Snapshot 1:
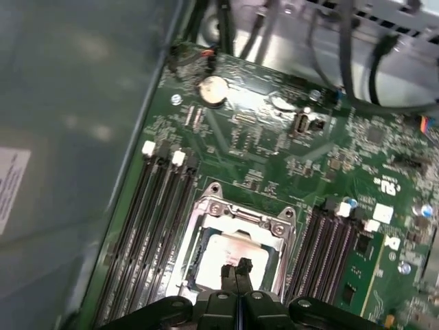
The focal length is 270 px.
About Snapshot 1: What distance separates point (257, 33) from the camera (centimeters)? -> ~21.8 cm
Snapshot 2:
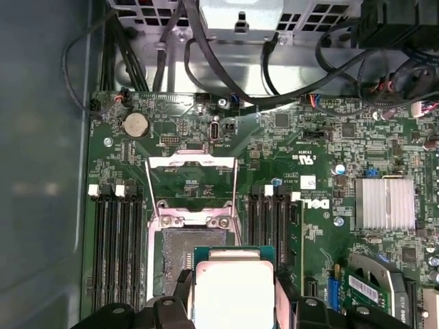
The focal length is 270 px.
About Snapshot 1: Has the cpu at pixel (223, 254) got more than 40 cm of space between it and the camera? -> no
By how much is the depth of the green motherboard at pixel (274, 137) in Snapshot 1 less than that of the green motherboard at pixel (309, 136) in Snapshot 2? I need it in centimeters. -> 3.1 cm
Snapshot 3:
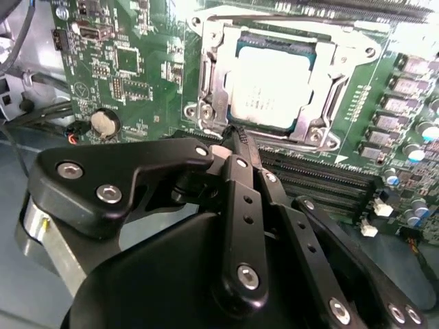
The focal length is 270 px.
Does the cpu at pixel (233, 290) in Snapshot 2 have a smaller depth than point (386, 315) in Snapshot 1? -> yes
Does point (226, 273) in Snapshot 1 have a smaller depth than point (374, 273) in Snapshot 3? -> no
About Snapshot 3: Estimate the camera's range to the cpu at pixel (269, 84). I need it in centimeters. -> ~15.5 cm
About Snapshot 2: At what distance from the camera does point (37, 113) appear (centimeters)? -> ~16.1 cm
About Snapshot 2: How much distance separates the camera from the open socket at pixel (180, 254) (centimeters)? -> ~22.1 cm
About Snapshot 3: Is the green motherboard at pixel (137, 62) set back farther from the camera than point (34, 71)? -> no
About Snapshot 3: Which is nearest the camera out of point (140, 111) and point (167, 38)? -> point (167, 38)
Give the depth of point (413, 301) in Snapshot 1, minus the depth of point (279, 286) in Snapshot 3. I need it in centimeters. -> 12.1 cm
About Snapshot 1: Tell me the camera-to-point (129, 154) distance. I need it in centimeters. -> ~19.0 cm
